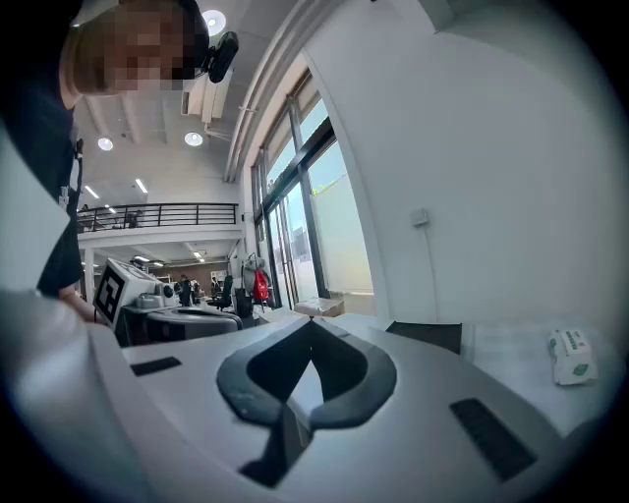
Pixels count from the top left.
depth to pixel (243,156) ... 12.2 ft
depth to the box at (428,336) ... 1.1 ft
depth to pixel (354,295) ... 5.4 ft
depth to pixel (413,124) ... 2.0 ft
